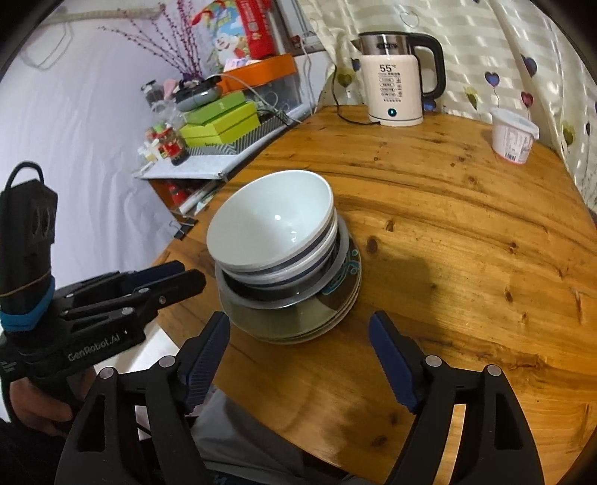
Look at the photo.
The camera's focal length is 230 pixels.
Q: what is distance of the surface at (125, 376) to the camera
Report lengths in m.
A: 0.062 metres
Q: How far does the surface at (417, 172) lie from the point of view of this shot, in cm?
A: 31.8 centimetres
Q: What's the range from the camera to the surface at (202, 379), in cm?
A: 7.7 centimetres
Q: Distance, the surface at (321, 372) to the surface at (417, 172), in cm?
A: 32.1 centimetres
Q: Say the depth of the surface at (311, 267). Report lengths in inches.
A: 6.5 inches
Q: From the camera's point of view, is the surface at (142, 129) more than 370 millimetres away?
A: Yes
